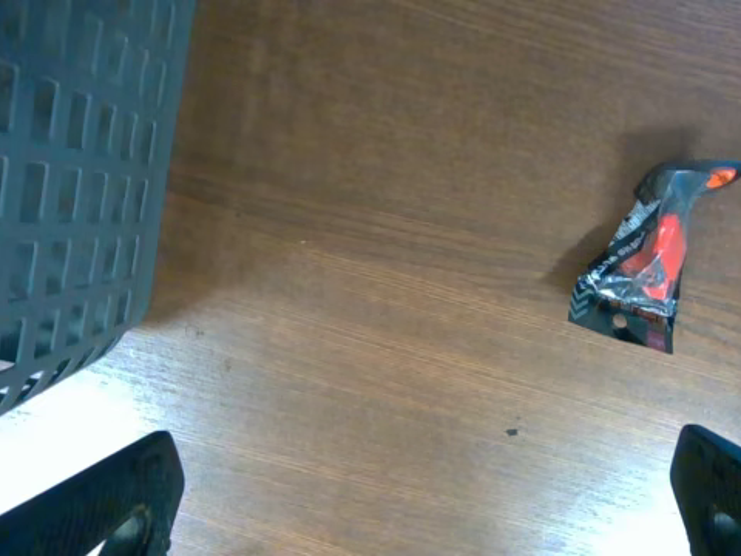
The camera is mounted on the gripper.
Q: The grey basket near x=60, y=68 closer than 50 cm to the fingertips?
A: yes
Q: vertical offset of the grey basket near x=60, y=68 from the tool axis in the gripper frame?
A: up: 5.9 cm
